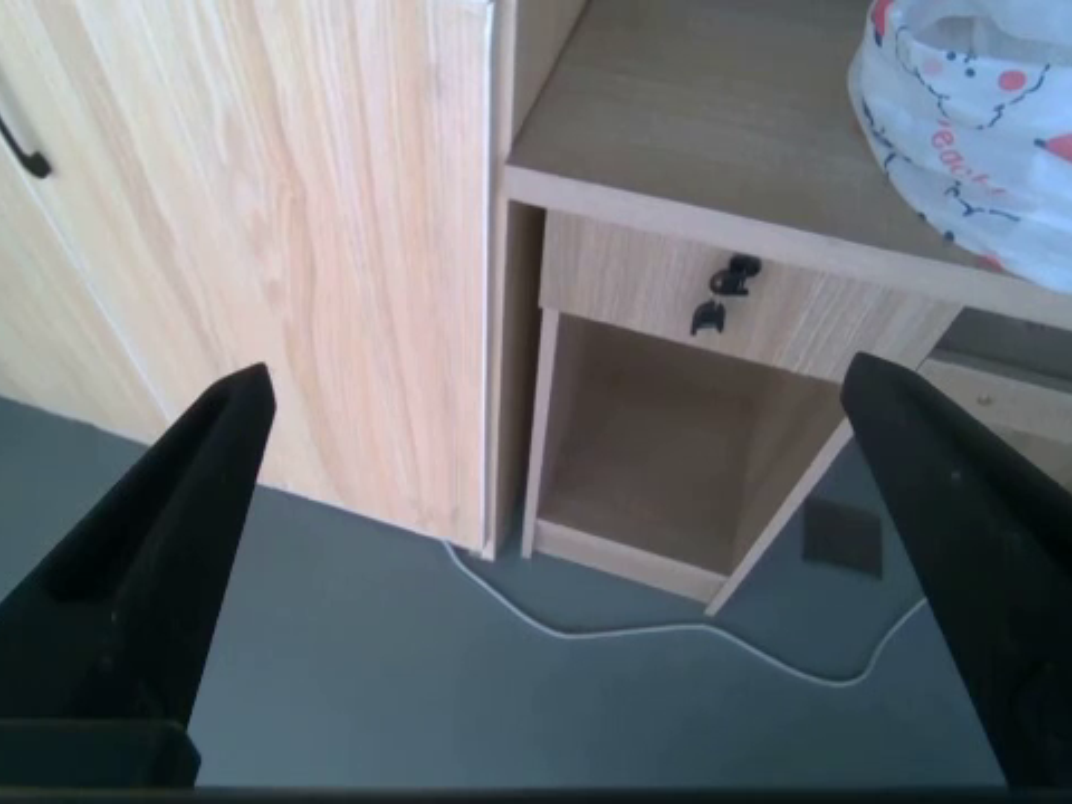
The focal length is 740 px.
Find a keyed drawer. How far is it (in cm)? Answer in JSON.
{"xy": [624, 275], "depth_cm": 56.7}
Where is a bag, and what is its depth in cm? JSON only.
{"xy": [1026, 99], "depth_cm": 38.5}
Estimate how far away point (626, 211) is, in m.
0.51
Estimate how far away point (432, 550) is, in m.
1.11
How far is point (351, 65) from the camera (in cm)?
47.9
